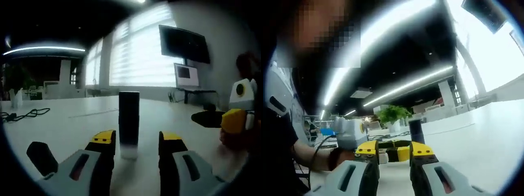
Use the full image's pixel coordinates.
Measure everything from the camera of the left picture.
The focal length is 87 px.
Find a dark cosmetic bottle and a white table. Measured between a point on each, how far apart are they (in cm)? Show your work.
Dark cosmetic bottle: at (129, 122), depth ~ 11.9 cm
White table: at (73, 122), depth ~ 25.1 cm
Difference in the image plane ~ 22.3 cm
Depth difference = 25.1 - 11.9 = 13.2 cm
Total distance = sqrt(difference in the image plane**2 + depth difference**2) = sqrt(22.3**2 + 13.2**2) = 25.9 cm
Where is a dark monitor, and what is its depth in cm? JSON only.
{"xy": [183, 43], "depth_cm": 66.9}
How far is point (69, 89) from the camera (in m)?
1.042
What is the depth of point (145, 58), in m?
1.436
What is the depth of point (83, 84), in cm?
375.2
